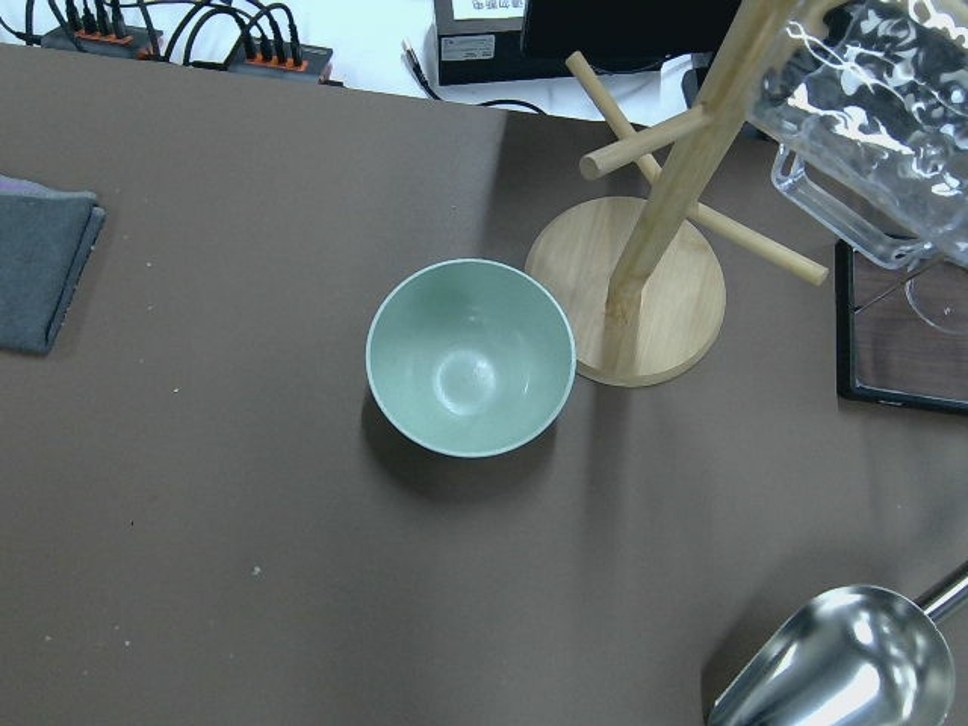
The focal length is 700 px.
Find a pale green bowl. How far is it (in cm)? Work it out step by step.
Pixel: (469, 341)
Edges: (366, 357), (575, 357)
Apparent size = 575 − 366 = 209 px
Physical size ≈ 13.4 cm
Depth = focal length × physical size / apparent size = 700 × 13.4 / 209 = 44.9 cm
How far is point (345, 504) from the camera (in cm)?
47.1
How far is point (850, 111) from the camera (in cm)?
25.2
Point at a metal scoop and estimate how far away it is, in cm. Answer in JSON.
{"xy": [862, 657], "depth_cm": 43.5}
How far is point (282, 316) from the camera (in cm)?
51.1
